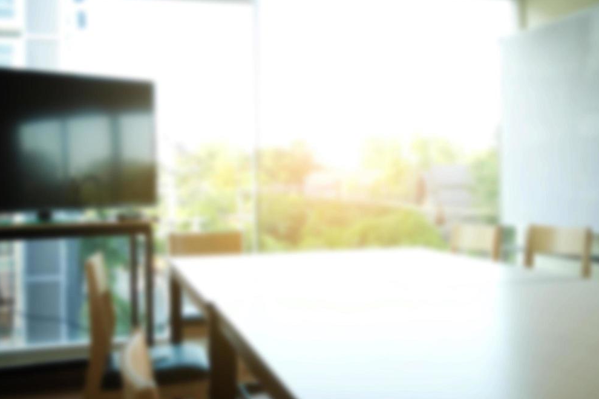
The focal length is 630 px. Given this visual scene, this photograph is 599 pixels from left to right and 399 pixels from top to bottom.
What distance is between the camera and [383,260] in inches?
115

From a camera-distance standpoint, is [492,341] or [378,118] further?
[378,118]

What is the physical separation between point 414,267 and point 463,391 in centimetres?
159

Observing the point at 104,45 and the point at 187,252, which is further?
the point at 104,45

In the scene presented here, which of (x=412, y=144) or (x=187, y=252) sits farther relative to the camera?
(x=412, y=144)

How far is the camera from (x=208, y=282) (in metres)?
2.34

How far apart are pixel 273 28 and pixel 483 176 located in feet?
6.72

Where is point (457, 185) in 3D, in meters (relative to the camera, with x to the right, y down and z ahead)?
(1.26, -0.11, 5.03)

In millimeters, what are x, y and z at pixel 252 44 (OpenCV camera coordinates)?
(-331, -1100, 4433)

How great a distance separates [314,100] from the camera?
15.2 feet

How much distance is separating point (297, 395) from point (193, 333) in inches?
135

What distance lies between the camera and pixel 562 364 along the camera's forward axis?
1.22 metres

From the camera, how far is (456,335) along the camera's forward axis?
148cm

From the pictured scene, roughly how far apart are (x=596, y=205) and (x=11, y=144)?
3431 millimetres

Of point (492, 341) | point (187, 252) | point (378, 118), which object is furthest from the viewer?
point (378, 118)

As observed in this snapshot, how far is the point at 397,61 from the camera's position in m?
4.82

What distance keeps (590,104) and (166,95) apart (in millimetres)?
2773

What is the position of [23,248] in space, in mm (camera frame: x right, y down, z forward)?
(-1742, 304, 4054)

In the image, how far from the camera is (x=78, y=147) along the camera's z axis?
11.8 feet

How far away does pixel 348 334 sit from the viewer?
4.98 feet

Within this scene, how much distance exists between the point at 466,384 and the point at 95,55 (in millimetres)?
3626

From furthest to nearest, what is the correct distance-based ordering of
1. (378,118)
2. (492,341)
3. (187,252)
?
1. (378,118)
2. (187,252)
3. (492,341)

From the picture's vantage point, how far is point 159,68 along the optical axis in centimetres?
426
